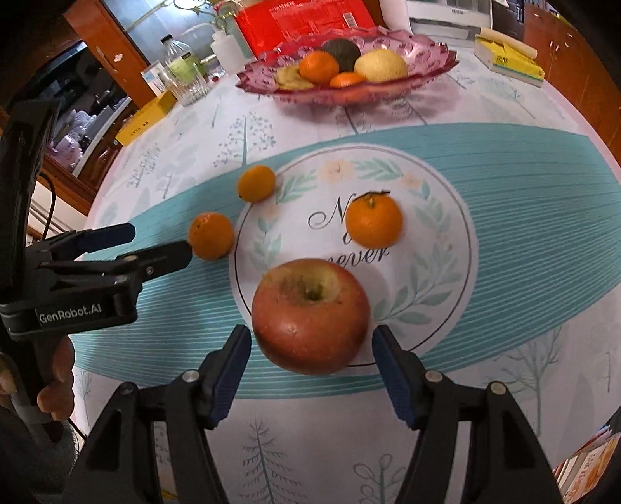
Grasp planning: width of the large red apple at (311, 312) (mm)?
58mm
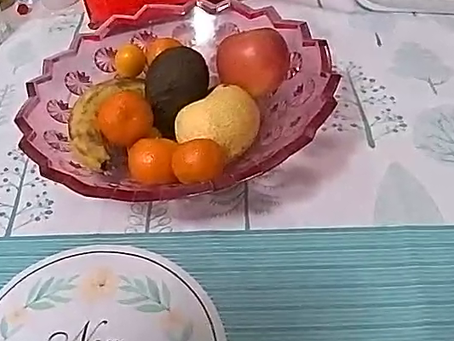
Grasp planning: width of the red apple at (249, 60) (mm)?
64mm
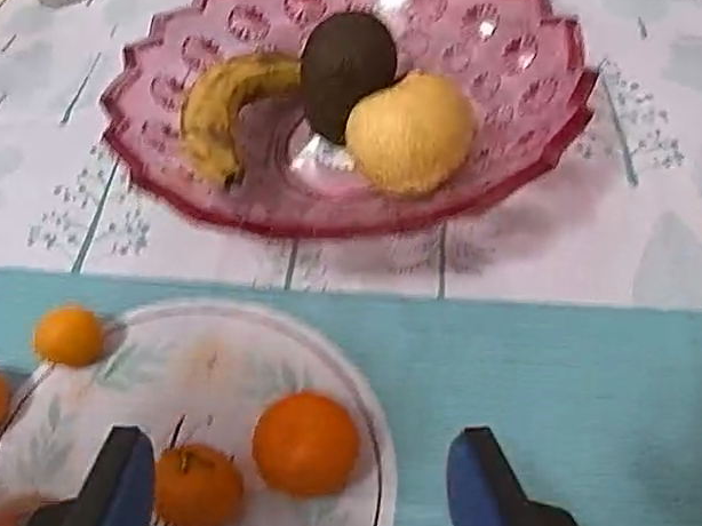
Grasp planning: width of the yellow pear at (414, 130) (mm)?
71mm
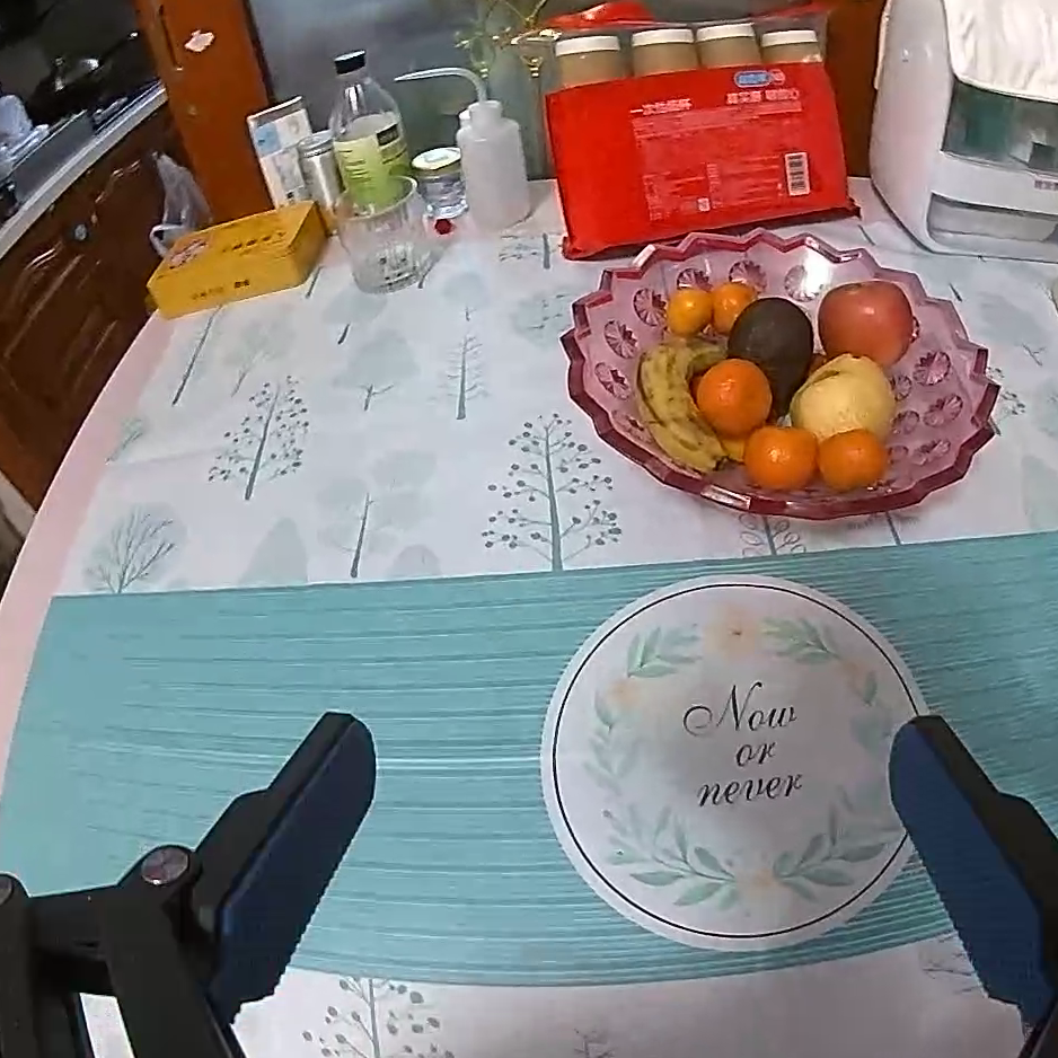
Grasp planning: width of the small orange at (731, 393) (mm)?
44mm
